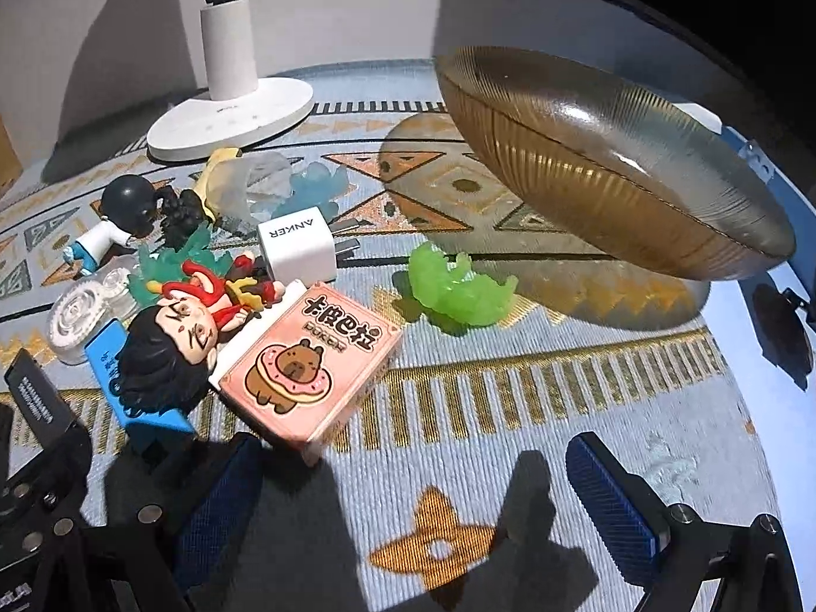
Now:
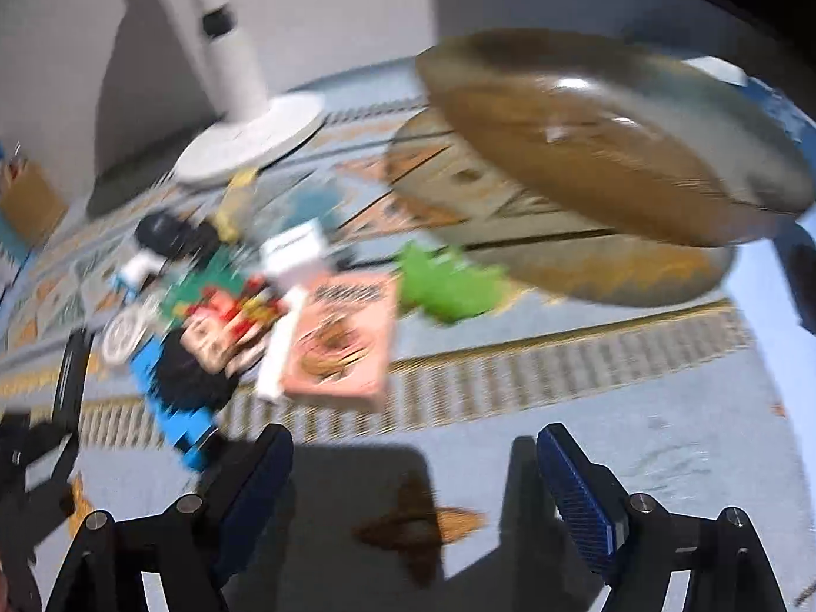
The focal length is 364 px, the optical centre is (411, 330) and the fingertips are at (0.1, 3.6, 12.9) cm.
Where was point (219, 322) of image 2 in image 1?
[200, 305]
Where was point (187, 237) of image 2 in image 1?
[164, 207]
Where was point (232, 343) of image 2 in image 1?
[215, 330]
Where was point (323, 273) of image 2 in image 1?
[327, 266]
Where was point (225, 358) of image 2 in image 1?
[207, 346]
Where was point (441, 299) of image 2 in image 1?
[456, 306]
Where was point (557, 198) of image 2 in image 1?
[562, 219]
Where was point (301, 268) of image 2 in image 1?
[304, 256]
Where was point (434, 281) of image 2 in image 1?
[448, 287]
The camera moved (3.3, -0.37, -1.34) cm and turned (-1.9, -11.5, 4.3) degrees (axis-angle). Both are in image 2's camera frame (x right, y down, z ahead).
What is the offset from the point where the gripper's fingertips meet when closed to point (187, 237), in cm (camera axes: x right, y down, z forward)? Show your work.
In image 1: (164, 207)
Lens distortion: too large to triangulate
Estimated depth ≈ 18.1 cm
Right of the camera ≈ -13.2 cm
Down from the camera ≈ -5.6 cm
From the fingertips = (right, down, depth) − fingertips = (-13.2, -5.6, 18.1) − (0.1, 3.6, 12.9) = (-13.3, -9.2, 5.2) cm
Would the fingertips close on that exact spot? no
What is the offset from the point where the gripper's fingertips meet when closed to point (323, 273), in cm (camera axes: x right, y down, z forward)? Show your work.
In image 1: (327, 266)
Lens distortion: small
With the camera's turn undone = (327, 266) rotated by (1.9, 11.5, -4.3) degrees = (396, 259)
Shift in x = 396 − 323 = 73 px
Pixels from centre = 396 − 411 = -15 px
Depth = (focal length × move right − pixels from centre × move ahead) / shift = (364 × 3.3 − (-15) × (-1.34)) / 73 = (1201.2 − 20.1) / 73 = 1181.1 / 73 = 16.2 cm
Right of the camera = (x − centre x) × depth / focal length = (323 − 411) × 16.2 / 364 = -3.9 cm
Down from the camera = (y − centre y) × depth / focal length = (273 − 330) × 16.2 / 364 = -2.5 cm
From the fingertips = (right, down, depth) − fingertips = (-3.9, -2.5, 16.2) − (0.1, 3.6, 12.9) = (-4.0, -6.1, 3.3) cm
Would the fingertips close on that exact spot? no
